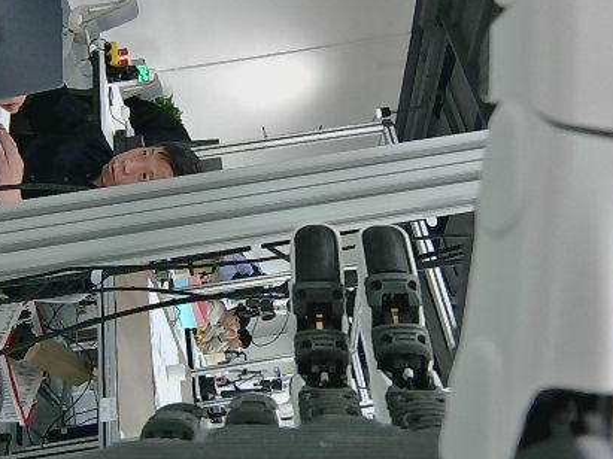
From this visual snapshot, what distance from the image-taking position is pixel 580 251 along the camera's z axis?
0.329 feet

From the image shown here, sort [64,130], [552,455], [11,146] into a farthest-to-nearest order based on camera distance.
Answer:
[64,130]
[11,146]
[552,455]

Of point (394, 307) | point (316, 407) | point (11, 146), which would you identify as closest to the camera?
point (316, 407)

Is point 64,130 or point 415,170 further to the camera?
point 64,130

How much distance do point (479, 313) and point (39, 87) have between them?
1.187 m

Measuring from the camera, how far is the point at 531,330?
0.329 feet

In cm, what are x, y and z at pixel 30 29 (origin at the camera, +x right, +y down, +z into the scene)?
(-50.0, -36.5, 122.6)

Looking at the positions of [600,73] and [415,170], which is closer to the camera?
[600,73]

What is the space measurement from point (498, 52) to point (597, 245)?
3.7cm

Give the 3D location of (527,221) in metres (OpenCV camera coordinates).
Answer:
(0.032, -0.001, 0.104)

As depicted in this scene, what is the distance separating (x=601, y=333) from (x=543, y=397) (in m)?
0.012

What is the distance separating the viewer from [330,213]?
0.562 meters

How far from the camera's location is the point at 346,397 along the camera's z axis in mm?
221

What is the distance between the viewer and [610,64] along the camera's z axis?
0.105m

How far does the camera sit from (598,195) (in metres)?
0.102

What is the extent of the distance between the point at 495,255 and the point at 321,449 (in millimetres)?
44

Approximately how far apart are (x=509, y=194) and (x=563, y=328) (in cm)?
2.2

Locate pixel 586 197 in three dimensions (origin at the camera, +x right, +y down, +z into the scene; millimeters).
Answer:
(40, -5, 102)

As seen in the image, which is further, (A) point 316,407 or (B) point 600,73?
(A) point 316,407

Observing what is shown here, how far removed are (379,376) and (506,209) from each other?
144 mm

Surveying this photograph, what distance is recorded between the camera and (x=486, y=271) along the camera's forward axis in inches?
4.30

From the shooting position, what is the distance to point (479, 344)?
0.107 metres

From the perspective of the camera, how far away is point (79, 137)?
1.747m
